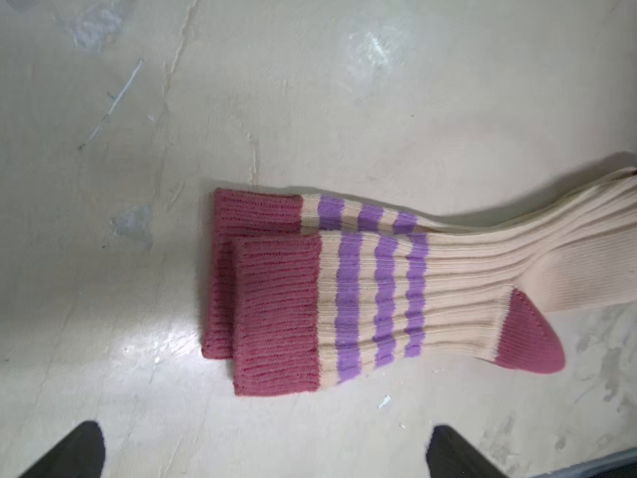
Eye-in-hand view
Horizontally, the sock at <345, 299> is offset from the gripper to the right.
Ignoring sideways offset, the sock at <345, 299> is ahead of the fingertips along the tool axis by 8.1 cm.
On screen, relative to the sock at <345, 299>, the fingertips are lower.
